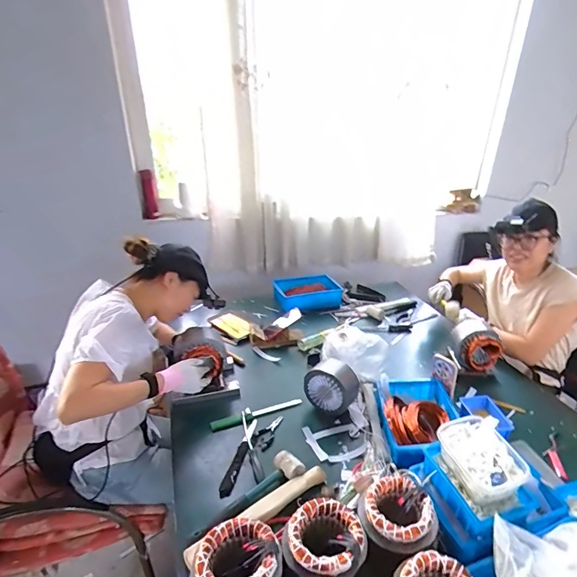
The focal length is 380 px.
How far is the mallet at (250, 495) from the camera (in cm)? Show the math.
Edge pixels: (189, 540), (304, 466)
Actual span: about 31.0 cm
Span in pixels = sqrt((304 - 189)^2 + (540 - 466)^2) = 137 px
Distance = focal length * actual span / span in pixels = 380 * 31.0 / 137 = 86.0 cm
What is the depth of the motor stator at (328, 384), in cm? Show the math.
Edge pixels: (311, 369), (347, 410)
Actual span: about 16.4 cm
Span in pixels = sqrt((347 - 311)^2 + (410 - 369)^2) = 55 px
Distance = focal length * actual span / span in pixels = 380 * 16.4 / 55 = 113.3 cm
